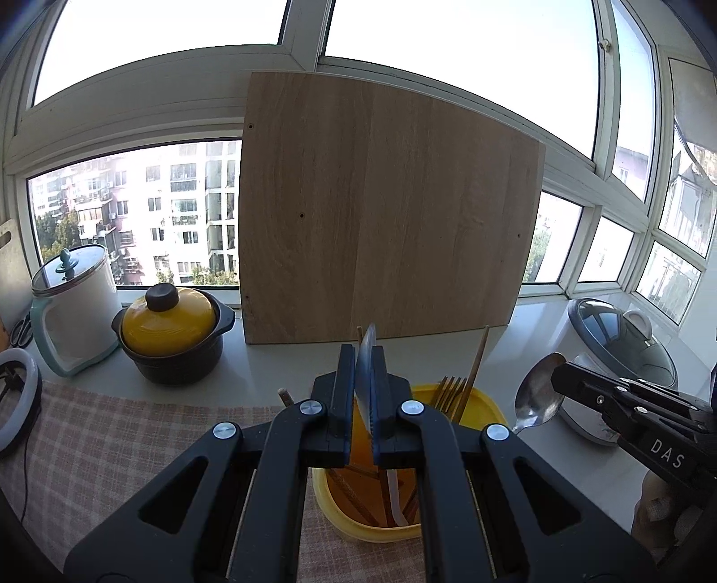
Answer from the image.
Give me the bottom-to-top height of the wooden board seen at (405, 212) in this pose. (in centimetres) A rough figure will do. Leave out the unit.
39

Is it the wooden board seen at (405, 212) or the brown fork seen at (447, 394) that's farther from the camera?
wooden board

